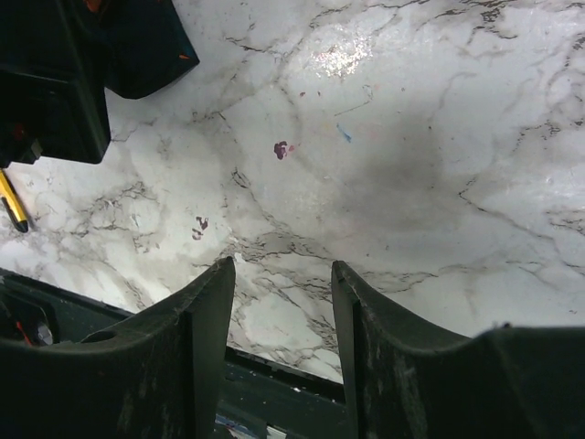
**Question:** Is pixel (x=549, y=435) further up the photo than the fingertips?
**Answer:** No

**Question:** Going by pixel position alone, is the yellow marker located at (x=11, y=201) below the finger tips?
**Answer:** No

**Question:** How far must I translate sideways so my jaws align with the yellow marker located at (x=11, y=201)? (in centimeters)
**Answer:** Left by 26.8 cm

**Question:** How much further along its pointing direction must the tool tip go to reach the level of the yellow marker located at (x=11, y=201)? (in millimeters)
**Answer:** 156 mm

